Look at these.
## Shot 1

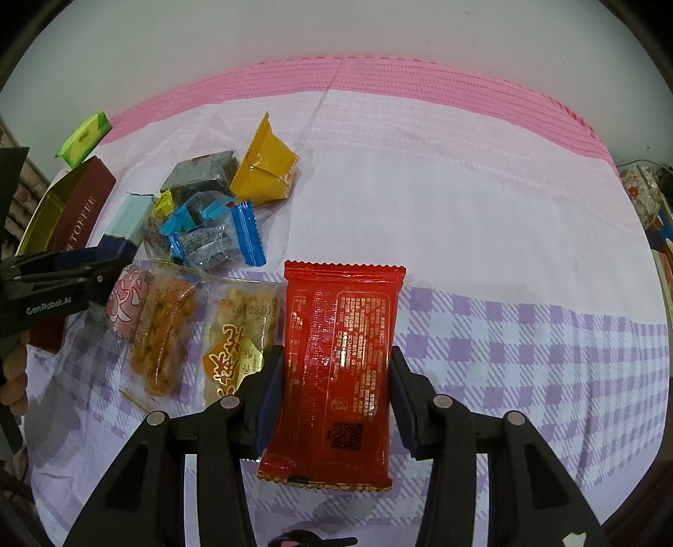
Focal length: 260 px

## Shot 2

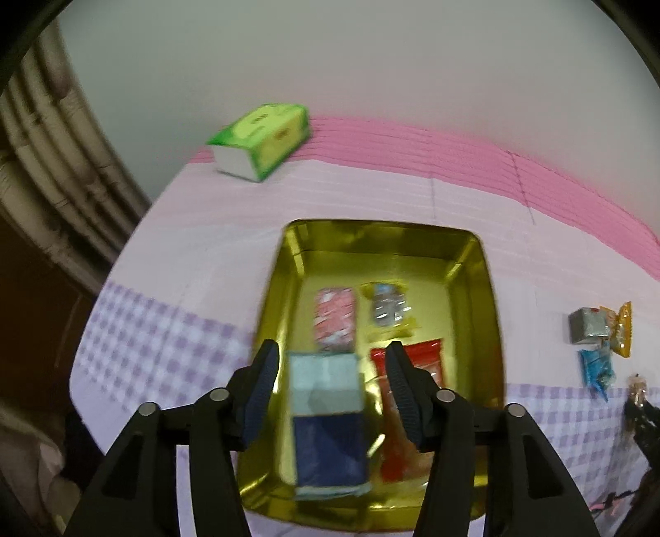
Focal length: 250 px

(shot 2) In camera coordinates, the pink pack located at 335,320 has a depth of 19.3 centimeters.
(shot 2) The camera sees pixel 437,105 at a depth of 32.2 centimeters.
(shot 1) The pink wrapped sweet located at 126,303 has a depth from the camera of 12.7 centimeters.
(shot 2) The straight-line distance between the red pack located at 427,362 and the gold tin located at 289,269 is 14.2 centimeters.
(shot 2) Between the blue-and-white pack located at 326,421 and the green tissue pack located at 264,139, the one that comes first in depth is the blue-and-white pack.
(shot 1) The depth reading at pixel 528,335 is 12.7 centimeters.
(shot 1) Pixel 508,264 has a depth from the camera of 14.7 centimeters.
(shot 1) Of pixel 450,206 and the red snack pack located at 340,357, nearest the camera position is the red snack pack located at 340,357.
